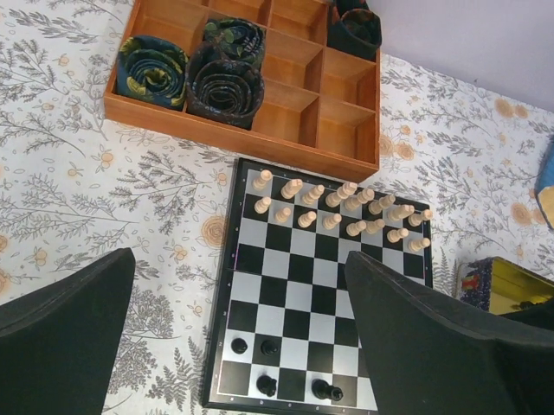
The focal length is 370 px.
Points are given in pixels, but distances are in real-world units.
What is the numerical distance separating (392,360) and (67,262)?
0.367 m

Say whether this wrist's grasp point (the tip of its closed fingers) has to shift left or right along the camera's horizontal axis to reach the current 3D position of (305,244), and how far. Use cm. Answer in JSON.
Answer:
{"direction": "right", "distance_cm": 4.9}

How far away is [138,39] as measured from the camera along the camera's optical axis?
41.6 centimetres

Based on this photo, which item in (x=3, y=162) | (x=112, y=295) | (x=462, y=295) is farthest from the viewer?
(x=462, y=295)

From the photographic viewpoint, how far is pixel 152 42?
1.394ft

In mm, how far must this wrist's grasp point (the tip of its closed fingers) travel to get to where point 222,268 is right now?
274

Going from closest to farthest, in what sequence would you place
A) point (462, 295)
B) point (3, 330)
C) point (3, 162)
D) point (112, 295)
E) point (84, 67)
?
point (3, 330), point (112, 295), point (3, 162), point (84, 67), point (462, 295)

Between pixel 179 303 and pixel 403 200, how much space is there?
0.332 m

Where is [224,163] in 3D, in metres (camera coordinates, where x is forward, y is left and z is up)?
(0.471, 0.067, 0.055)

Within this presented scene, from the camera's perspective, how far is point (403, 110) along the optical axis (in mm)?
611

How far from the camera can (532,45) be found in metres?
0.612

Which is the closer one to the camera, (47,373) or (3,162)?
(47,373)

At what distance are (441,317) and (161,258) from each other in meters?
0.364

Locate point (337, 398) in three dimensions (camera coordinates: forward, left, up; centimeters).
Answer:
(39.3, -6.2, -20.1)

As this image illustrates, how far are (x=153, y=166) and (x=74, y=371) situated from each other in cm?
37.0

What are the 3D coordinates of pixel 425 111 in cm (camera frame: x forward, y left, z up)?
(62.8, -24.1, 15.7)

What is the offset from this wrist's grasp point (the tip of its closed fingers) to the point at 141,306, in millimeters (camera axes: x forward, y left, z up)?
(236, 130, -85)

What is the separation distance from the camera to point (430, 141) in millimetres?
610

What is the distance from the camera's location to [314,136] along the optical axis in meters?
0.477

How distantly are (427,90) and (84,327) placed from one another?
66.6 centimetres

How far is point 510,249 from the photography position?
593 millimetres

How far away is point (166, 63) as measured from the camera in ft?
1.441

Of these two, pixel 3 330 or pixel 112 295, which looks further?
pixel 112 295

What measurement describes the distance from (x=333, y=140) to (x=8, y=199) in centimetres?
41.1

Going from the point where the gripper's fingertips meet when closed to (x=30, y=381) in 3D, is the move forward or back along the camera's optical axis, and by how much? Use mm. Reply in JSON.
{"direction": "back", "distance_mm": 76}

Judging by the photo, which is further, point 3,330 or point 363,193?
point 363,193

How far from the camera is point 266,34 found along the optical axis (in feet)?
1.663
